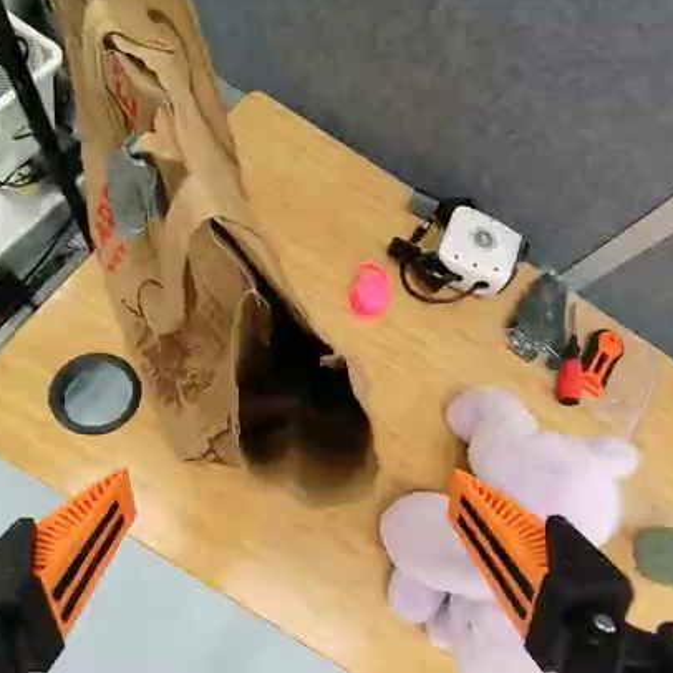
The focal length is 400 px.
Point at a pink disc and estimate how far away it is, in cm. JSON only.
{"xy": [372, 289], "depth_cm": 50.0}
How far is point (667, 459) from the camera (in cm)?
54.6
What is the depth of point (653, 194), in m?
0.471
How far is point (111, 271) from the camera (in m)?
0.393
